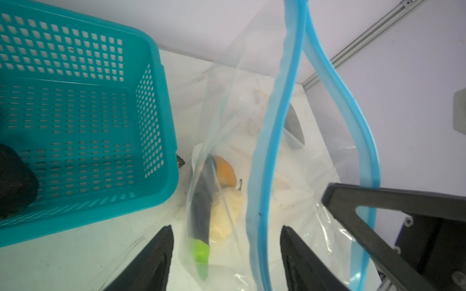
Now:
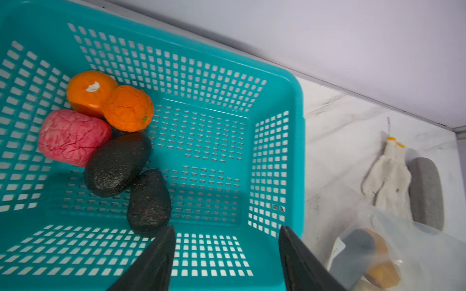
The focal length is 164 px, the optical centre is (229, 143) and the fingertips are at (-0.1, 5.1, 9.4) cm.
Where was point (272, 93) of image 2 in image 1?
[134, 53]
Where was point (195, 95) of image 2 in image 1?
[51, 67]
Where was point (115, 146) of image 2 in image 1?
out of view
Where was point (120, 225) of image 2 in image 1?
out of view
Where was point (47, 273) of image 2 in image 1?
out of view
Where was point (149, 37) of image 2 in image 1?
out of view
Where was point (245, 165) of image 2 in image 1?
[133, 129]
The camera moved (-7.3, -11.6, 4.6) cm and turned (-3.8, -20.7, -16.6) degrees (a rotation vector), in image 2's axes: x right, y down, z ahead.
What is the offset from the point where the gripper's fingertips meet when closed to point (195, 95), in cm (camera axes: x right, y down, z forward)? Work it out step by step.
In image 1: (51, 67)
Lens distortion: small
Without the rotation = (51, 67) rotated by (3.8, 20.7, 16.6) degrees = (165, 42)
Parallax in y = 42 - 95 = -53 px
Pixels from centre = 42 - 143 = -101 px
Depth = (focal length × move down - pixels from centre × move ahead) / parallax = (164 × (-11.6) - (-101) × 4.6) / (-53) = (-1902.4 - (-464.6)) / (-53) = -1437.8 / (-53) = 27.1 cm
Right of the camera ≈ -5.5 cm
Down from the camera ≈ -7.4 cm
From the fingertips = (right, down, depth) - fingertips = (-5.5, -7.4, 27.1) - (-0.1, 5.1, 9.4) = (-5.4, -12.5, 17.7) cm
Would the fingertips close on that exact spot? no
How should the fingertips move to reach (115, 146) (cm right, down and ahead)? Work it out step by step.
In image 1: out of view, so can't triangulate
Depth by eye ≈ 20.8 cm
Right of the camera = (x - centre x) × depth / focal length = (115 - 229) × 20.8 / 164 = -14.5 cm
Down from the camera = (y - centre y) × depth / focal length = (146 - 143) × 20.8 / 164 = 0.4 cm
From the fingertips = (right, down, depth) - fingertips = (-14.5, 0.4, 20.8) - (-0.1, 5.1, 9.4) = (-14.4, -4.7, 11.4) cm
Would the fingertips close on that exact spot? no
